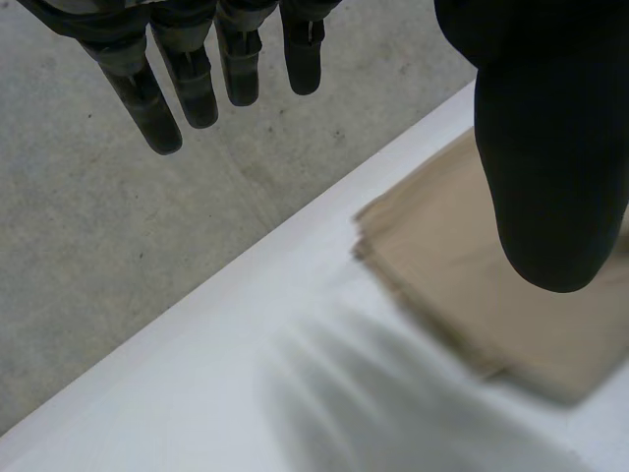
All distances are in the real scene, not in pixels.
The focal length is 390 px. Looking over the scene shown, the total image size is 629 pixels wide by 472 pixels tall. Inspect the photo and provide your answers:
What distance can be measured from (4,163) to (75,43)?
20.3cm

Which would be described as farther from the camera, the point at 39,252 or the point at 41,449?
the point at 39,252

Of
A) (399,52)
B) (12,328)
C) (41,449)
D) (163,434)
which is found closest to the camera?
(163,434)

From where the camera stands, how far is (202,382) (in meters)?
0.35

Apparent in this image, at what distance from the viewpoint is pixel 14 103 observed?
0.54m

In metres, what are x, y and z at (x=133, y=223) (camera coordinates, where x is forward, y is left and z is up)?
(0.622, 0.295, 0.025)

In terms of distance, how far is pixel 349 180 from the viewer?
28.10 inches

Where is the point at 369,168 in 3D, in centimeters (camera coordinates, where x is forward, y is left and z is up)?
(71.1, -9.9, 13.0)

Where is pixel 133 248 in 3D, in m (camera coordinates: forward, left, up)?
(0.625, 0.297, -0.015)

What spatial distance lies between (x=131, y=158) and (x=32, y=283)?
0.783ft

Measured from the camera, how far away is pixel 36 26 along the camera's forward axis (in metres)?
0.54

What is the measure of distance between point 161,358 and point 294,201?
1.208 feet

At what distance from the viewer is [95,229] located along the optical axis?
0.60 meters

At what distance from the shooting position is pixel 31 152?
55.8cm

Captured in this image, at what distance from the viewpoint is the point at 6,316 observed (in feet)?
1.87

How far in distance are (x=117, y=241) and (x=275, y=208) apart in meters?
0.27

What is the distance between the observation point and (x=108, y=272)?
0.61 metres

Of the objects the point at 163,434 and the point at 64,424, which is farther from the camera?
the point at 64,424

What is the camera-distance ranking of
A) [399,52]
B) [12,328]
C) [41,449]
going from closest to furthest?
[41,449] < [12,328] < [399,52]

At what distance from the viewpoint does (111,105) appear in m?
0.59

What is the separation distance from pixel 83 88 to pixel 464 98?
2.217ft

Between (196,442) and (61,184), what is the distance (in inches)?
18.90

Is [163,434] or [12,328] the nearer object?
[163,434]
